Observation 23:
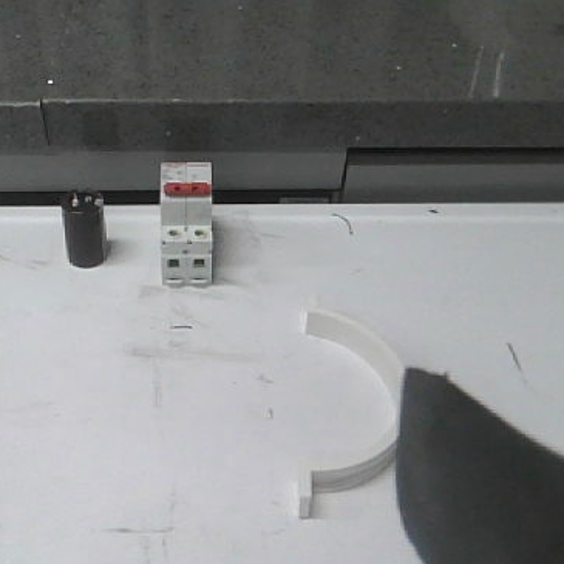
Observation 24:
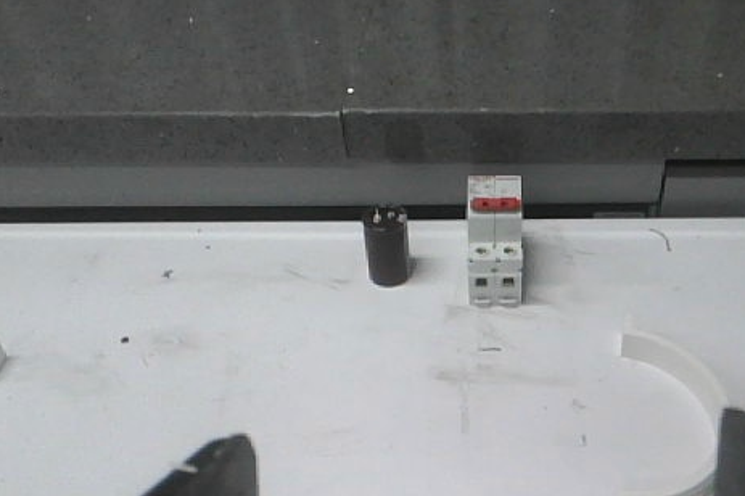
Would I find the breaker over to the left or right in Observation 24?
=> Right.
